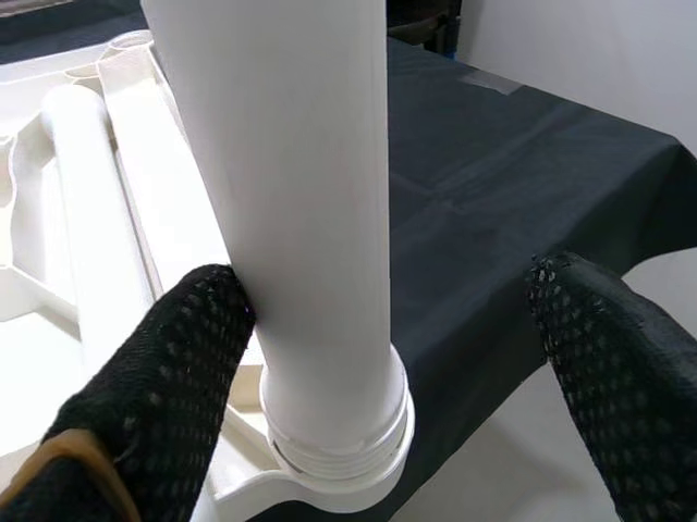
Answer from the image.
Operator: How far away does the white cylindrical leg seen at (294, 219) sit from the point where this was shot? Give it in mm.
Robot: 71 millimetres
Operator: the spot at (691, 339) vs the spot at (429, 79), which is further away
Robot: The spot at (429, 79)
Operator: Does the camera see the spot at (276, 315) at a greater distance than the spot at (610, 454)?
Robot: Yep
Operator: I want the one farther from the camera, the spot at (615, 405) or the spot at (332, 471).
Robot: The spot at (332, 471)
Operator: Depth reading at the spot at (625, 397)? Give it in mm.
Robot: 67 millimetres
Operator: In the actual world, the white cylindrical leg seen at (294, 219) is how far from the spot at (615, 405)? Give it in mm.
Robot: 59 millimetres
